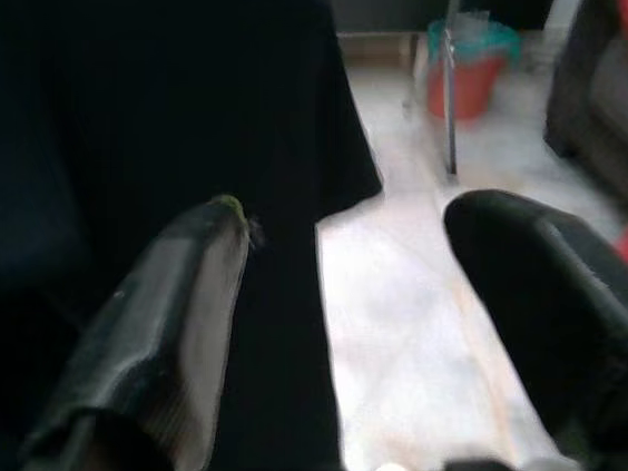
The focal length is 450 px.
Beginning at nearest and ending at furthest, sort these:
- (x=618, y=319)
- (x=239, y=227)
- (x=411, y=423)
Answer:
(x=618, y=319) < (x=239, y=227) < (x=411, y=423)

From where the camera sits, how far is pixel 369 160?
0.959 ft

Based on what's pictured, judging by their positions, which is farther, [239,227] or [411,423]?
[411,423]

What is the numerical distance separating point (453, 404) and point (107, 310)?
2.677 feet

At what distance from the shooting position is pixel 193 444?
0.205ft

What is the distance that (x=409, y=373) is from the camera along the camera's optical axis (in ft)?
2.687

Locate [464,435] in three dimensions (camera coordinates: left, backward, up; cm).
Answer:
(-24.7, -74.2, -32.9)

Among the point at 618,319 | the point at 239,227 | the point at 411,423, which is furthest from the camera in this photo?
the point at 411,423

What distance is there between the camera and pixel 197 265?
0.067 metres

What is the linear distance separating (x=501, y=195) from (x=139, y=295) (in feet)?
0.225

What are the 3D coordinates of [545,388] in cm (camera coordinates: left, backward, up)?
(-3.6, -7.0, -2.4)

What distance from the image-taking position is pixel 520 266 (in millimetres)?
74

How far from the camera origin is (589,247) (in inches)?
2.63

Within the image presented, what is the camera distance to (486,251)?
0.286 ft

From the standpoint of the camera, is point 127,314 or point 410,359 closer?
point 127,314

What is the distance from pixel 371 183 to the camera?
0.980ft

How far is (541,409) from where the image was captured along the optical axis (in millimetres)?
71

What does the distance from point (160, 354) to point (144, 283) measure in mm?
12

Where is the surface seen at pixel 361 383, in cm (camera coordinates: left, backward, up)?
(-8.4, -80.3, -26.3)

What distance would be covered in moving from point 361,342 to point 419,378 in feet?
0.401

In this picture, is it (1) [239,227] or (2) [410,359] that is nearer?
(1) [239,227]

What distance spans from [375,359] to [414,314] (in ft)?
0.436
